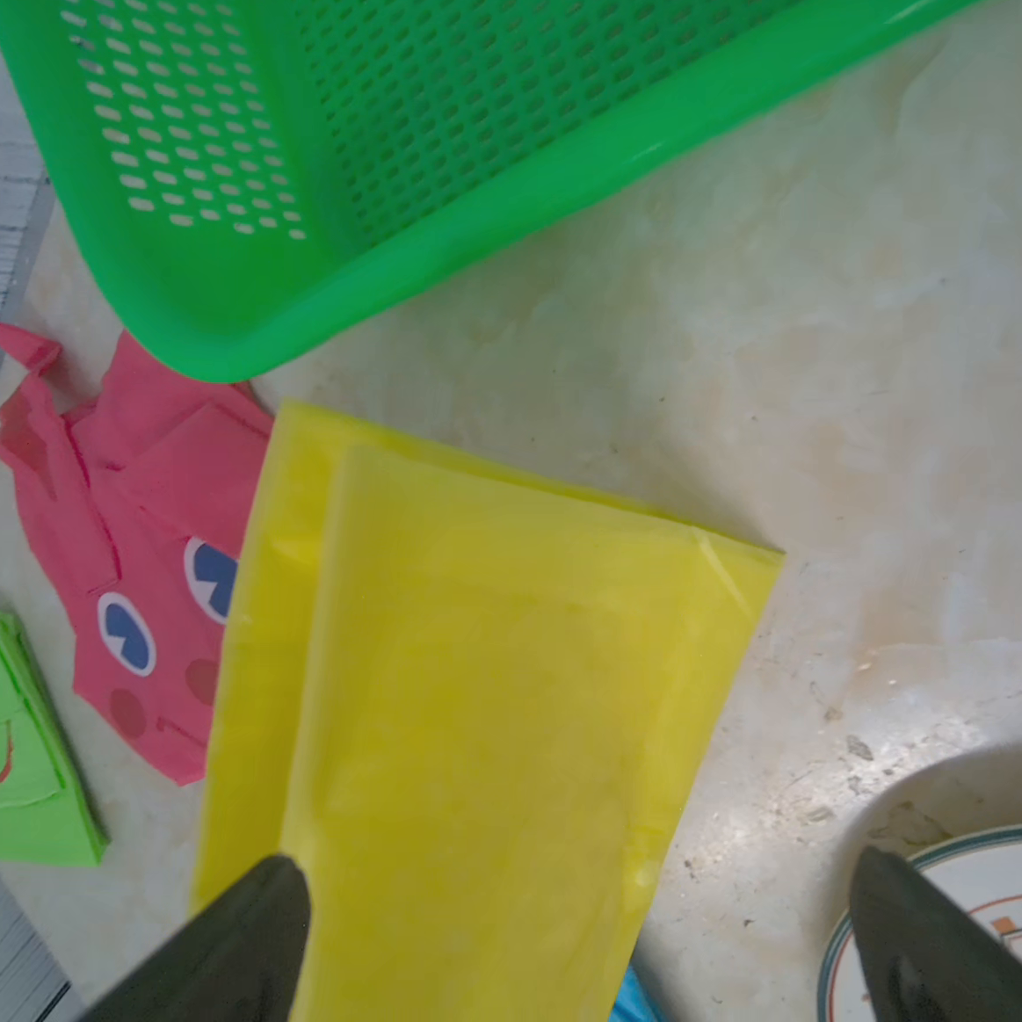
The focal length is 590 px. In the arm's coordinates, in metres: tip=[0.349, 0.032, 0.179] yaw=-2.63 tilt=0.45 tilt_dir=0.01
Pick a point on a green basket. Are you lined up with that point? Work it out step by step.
Green basket: pixel (303, 134)
Where the gripper would land: (739, 566)
Error right in the picture ≈ -0.202 m
Error up in the picture ≈ 0.164 m
Picture right, in the arm's axes = (cos(yaw), sin(yaw)) = (cos(-2.63), sin(-2.63)) = (-0.872, -0.490)
Picture up, in the arm's axes = (-sin(yaw), cos(yaw)) = (0.490, -0.872)
Move = error right · picture right + error up · picture up = -0.202 · (-0.872, -0.490) + 0.164 · (0.490, -0.872) = (0.257, -0.044) m
Goal = tip + move = (0.349, 0.032) + (0.257, -0.044) = (0.606, -0.012) m
Length of the move = √(0.257² + (-0.044)²) = 0.261 m
Lined up (within 0.02 m)? 0.261 ≥ 0.02, so no
